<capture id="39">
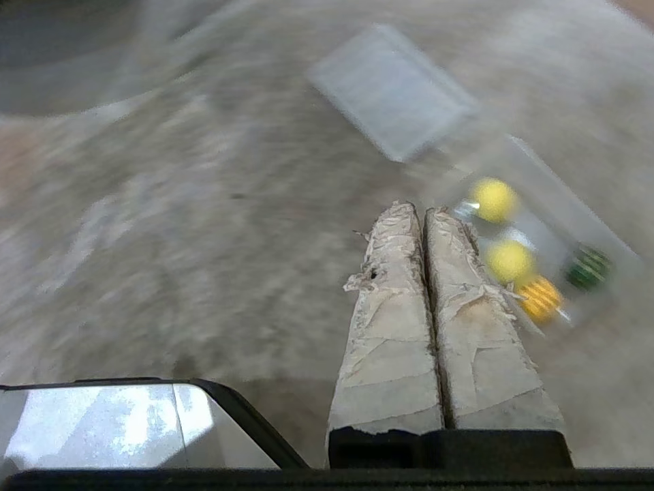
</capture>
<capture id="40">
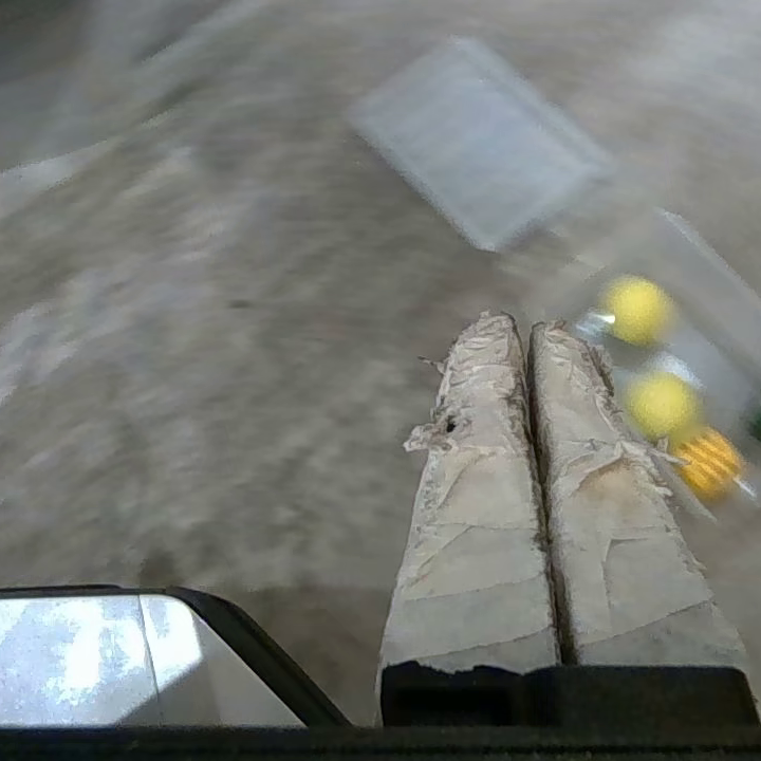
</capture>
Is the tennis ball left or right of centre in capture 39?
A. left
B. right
B
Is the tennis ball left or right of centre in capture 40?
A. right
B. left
A
